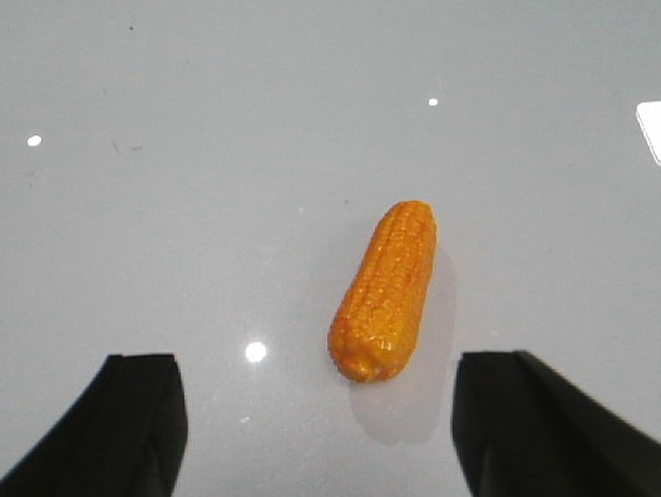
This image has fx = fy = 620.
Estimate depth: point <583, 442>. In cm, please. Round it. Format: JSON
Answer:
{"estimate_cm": 8}
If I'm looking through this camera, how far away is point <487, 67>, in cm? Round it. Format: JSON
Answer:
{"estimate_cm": 54}
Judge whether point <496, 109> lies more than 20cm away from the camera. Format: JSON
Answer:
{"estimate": true}
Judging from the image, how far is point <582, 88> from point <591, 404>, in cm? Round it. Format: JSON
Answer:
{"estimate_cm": 47}
